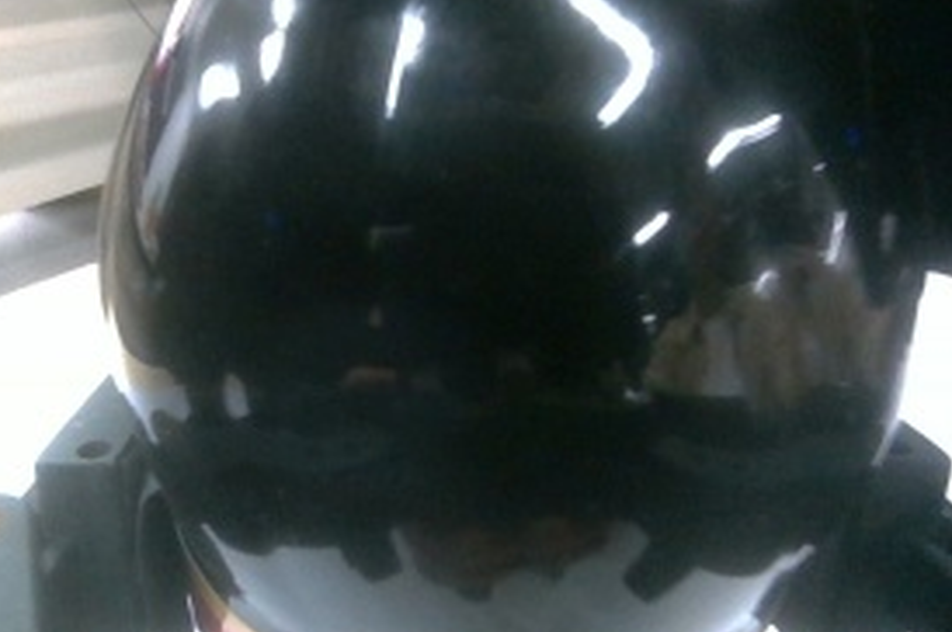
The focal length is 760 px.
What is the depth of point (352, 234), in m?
0.051
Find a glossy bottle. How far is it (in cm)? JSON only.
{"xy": [512, 283], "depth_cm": 5.0}
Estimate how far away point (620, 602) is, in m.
0.061
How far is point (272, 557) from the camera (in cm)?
6.4
